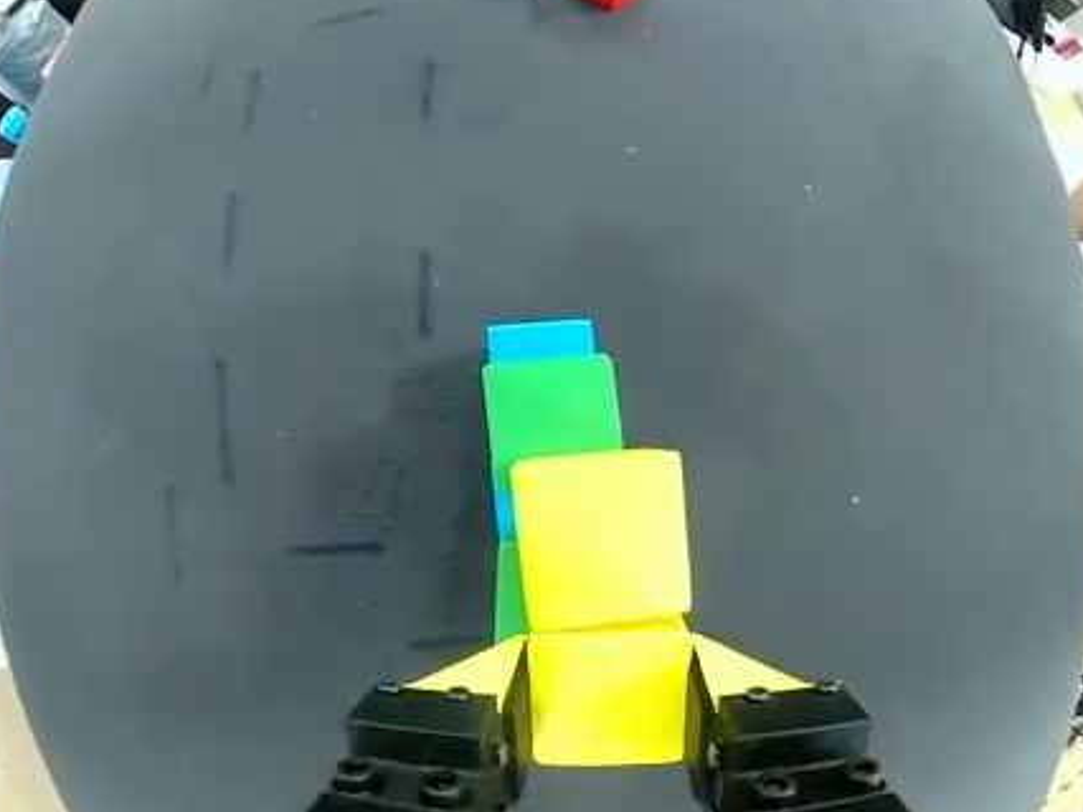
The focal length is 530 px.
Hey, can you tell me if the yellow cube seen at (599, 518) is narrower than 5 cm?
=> Yes
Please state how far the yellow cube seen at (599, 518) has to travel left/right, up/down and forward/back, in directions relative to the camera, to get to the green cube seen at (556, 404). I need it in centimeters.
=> Left 1.0 cm / up 2.2 cm / forward 2.8 cm
